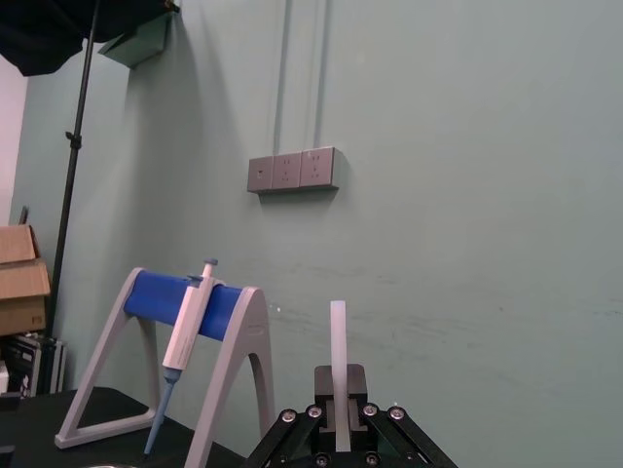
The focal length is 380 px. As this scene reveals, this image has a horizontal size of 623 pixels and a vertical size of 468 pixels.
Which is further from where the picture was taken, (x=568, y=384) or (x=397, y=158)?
(x=397, y=158)

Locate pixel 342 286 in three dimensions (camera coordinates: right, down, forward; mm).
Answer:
(59, 100, 840)

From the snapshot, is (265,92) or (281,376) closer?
(281,376)

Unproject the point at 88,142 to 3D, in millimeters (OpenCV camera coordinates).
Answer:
(-1040, -445, 1739)

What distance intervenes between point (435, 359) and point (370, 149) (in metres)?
0.450

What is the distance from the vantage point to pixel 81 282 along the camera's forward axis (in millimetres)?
1623

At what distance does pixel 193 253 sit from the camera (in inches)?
46.11

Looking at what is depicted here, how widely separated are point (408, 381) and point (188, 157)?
955mm

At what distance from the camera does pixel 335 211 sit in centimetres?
87.5

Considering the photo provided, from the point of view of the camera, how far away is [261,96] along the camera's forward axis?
1.069 meters

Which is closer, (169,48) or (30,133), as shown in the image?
(169,48)

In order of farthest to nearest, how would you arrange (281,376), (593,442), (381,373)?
(281,376) → (381,373) → (593,442)

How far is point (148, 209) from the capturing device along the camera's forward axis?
4.460 feet

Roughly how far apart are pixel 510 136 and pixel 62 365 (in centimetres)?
185.6

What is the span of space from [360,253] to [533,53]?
1.586ft

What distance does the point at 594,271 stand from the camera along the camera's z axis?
57.5 cm

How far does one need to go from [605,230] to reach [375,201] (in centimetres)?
40.1

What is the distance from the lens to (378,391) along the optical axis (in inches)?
29.96

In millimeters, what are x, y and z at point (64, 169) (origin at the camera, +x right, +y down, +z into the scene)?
(-1259, -356, 1909)

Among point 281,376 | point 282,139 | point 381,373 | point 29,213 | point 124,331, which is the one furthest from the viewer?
point 29,213

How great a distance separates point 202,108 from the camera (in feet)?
4.037

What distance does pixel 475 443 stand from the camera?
644 mm

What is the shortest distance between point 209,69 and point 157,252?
624 mm
